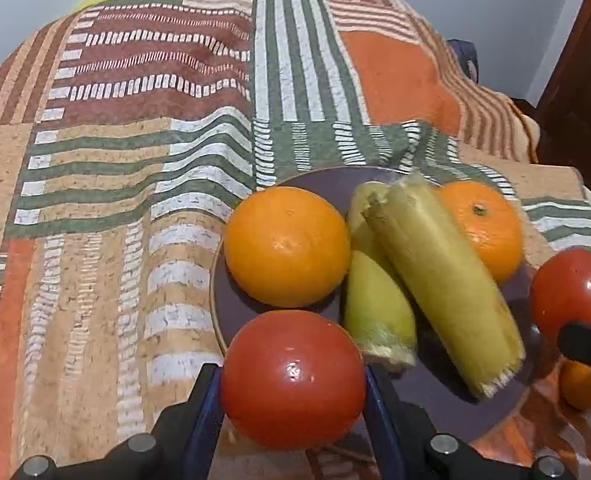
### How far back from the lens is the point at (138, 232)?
8.4 inches

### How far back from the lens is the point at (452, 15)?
50.0 inches

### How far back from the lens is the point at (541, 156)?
70.6 inches

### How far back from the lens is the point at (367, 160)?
11.1 inches

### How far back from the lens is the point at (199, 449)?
2.9 inches

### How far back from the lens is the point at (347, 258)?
7.2 inches

